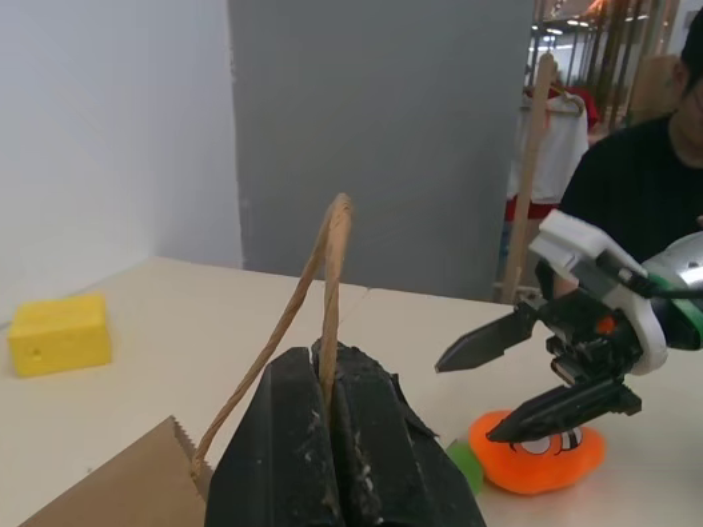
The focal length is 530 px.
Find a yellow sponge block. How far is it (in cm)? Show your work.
Location: (55, 334)
Edges: (10, 342), (108, 328)
Size in the image = sqrt((108 - 10)**2 + (342 - 328)**2) = 99 px
Real size ~ 10.5 cm
Distance = focal length * real size / size in the image = 530 * 10.5 / 99 = 56.2 cm
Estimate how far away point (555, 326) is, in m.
0.329
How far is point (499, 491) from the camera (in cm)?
38.4
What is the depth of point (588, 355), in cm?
30.5
